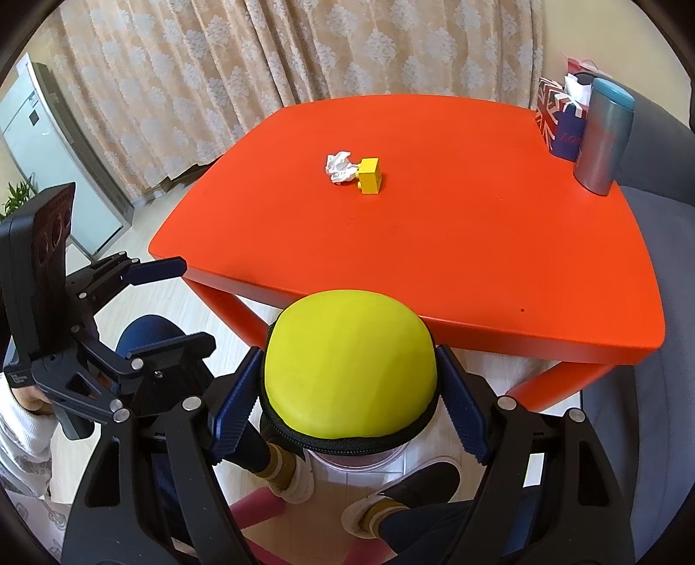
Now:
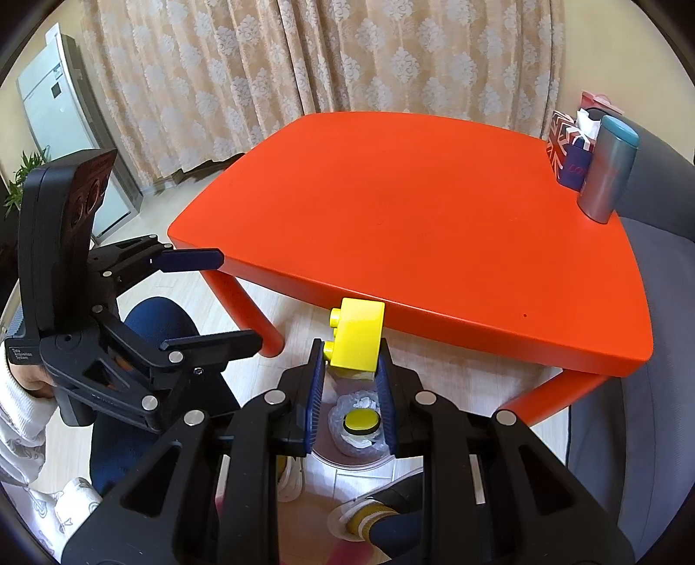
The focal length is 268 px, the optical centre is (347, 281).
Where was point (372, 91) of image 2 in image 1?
[351, 76]
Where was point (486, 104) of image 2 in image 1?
[469, 78]
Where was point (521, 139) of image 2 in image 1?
[508, 111]
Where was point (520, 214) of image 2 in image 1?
[511, 192]
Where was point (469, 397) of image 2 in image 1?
hidden
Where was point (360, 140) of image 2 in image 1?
[335, 128]
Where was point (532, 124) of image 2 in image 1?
[519, 95]
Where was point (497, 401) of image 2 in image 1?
[505, 385]
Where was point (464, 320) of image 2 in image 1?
[453, 321]
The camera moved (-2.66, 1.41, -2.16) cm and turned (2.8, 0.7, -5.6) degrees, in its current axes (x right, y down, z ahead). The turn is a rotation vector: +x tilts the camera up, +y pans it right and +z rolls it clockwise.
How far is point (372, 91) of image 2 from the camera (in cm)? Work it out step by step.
Match in image 1: (351, 76)
Lens distortion: too large to triangulate
Depth by eye ≈ 105.0 cm
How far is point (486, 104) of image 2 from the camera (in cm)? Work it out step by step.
Match in image 1: (469, 78)
Lens distortion: too large to triangulate
Depth by eye ≈ 97.4 cm
